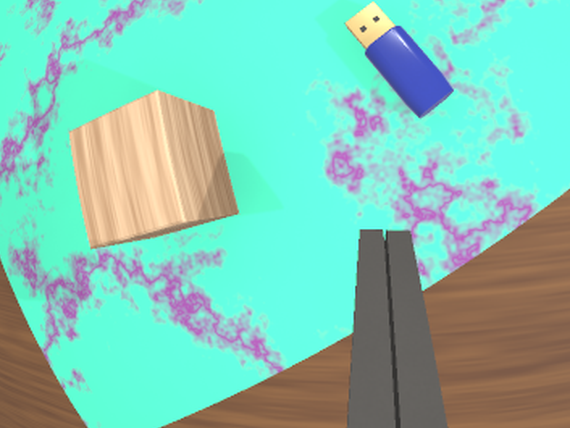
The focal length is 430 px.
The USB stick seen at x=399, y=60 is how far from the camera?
Somewhere near 11.8 centimetres.
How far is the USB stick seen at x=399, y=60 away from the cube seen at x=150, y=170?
My estimate is 7.9 centimetres.
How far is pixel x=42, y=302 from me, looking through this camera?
Pixel x=42, y=302 sits about 18.4 centimetres away.
